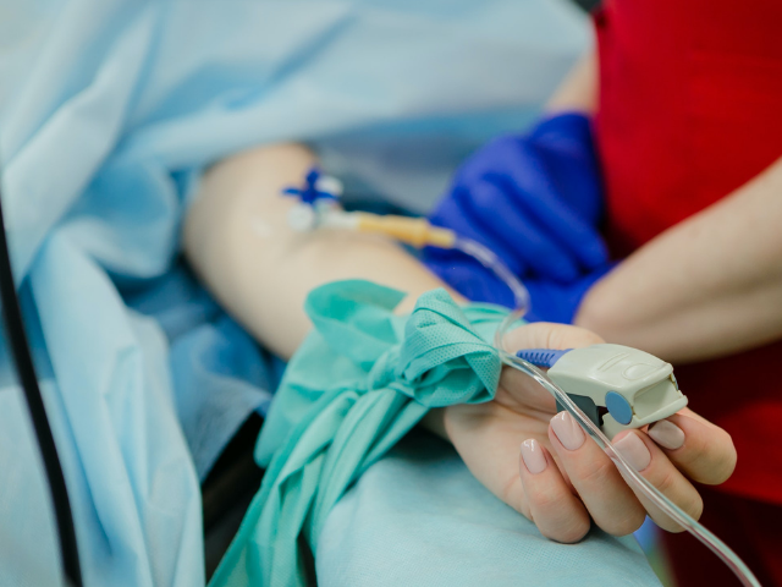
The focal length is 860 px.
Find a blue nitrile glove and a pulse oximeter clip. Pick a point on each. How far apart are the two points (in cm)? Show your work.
Blue nitrile glove: at (529, 203), depth ≈ 52.8 cm
Pulse oximeter clip: at (612, 384), depth ≈ 30.7 cm
Offset in the image plane ≈ 8.8 cm
Depth offset = 52.8 − 30.7 = 22.1 cm
Total distance = √(offset in the image plane² + depth offset²) = √(8.8² + 22.1²) = 23.8 cm
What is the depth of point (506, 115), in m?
0.706
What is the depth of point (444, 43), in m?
0.662
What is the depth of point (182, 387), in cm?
48.7
